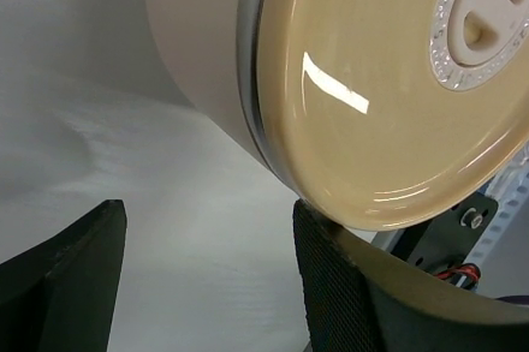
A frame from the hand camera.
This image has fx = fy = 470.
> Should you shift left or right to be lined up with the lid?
right
